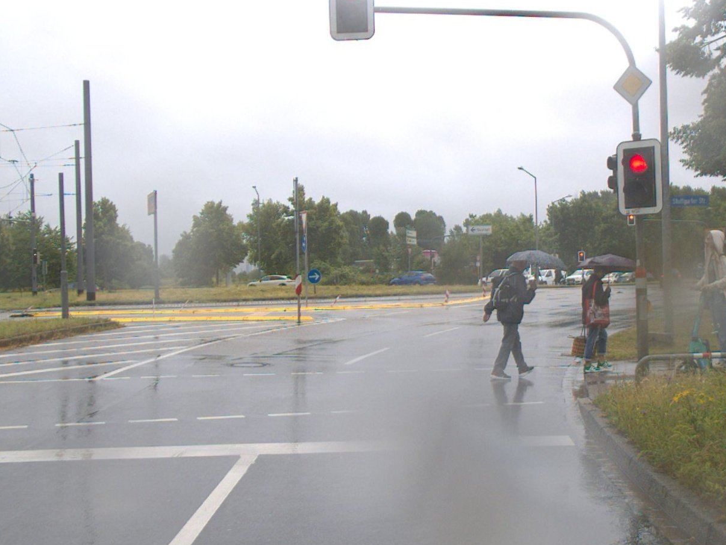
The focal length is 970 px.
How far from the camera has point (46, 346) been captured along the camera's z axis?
749 inches

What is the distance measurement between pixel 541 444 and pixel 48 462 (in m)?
4.21

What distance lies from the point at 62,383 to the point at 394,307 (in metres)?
21.2

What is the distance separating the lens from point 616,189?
45.5ft

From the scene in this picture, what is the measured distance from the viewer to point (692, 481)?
6.19 meters

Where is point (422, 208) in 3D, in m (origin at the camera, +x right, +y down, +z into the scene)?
(3.11, -3.23, 51.18)

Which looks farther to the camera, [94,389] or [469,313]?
[469,313]

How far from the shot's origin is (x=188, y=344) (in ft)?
64.3

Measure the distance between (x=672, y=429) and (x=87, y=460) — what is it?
4.69m

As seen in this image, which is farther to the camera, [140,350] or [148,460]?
[140,350]

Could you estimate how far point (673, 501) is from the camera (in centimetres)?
623

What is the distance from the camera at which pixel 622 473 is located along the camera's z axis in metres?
7.39

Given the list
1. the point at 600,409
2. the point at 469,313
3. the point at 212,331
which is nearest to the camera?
the point at 600,409

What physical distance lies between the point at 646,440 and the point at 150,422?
16.6 feet

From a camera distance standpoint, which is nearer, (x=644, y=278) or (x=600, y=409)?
(x=600, y=409)

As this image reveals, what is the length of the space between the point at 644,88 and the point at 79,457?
9.18m

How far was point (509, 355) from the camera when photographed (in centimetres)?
1384

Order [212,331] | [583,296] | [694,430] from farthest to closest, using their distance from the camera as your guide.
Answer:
[212,331], [583,296], [694,430]

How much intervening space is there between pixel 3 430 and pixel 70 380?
4074mm

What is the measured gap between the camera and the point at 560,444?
874cm

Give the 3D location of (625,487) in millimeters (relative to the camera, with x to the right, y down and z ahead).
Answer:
(2309, 1804, 8411)

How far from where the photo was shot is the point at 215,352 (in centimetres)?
1812

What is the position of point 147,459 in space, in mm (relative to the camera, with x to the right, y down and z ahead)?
(-1768, 1461, 8149)
